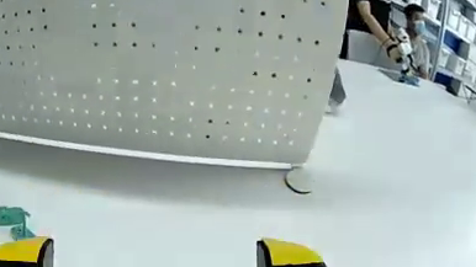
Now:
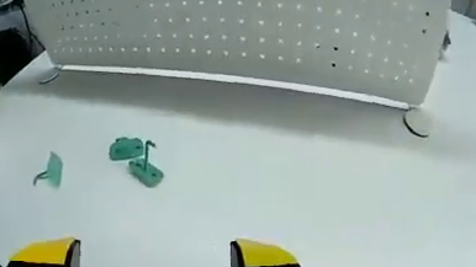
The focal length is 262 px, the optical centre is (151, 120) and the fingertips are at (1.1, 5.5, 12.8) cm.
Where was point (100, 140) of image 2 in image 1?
out of view
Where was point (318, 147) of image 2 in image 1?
[196, 215]
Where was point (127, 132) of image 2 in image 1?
[11, 200]
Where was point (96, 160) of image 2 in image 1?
out of view
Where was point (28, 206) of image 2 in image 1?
out of view
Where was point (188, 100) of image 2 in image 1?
[68, 171]
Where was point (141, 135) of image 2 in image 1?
[22, 204]
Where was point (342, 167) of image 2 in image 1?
[216, 233]
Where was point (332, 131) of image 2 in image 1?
[211, 198]
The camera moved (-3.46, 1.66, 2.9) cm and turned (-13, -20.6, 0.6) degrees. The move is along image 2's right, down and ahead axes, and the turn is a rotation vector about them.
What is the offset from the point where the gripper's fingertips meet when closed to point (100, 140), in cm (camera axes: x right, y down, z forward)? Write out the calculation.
Match in image 1: out of view, so can't triangulate
Depth by eye: about 35.4 cm
Right of the camera = (x - centre x) * depth / focal length = (100 - 151) * 35.4 / 262 = -6.9 cm
Down from the camera = (y - centre y) * depth / focal length = (140 - 120) * 35.4 / 262 = 2.7 cm
From the fingertips = (right, down, depth) - fingertips = (-6.9, 2.7, 35.4) - (1.1, 5.5, 12.8) = (-8.0, -2.8, 22.6) cm
Would the fingertips close on that exact spot? no
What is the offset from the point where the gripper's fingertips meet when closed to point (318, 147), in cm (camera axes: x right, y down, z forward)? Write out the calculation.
Match in image 1: (196, 215)
Lens distortion: too large to triangulate
Depth by eye: about 25.7 cm
Right of the camera: about 19.4 cm
Down from the camera: about 3.1 cm
From the fingertips = (right, down, depth) - fingertips = (19.4, 3.1, 25.7) - (1.1, 5.5, 12.8) = (18.3, -2.4, 12.9) cm
Would the fingertips close on that exact spot? no
